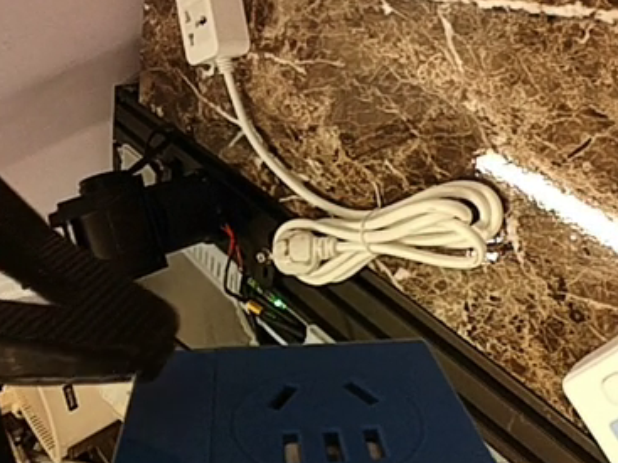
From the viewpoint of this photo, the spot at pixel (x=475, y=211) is 316 mm away.
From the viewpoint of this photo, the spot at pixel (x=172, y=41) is 517 mm away.
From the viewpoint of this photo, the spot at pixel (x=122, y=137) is 651 mm away.
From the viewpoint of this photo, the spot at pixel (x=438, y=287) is 360 mm away.
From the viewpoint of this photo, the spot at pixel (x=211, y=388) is 97 mm away.
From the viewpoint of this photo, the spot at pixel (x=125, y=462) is 79 mm away.
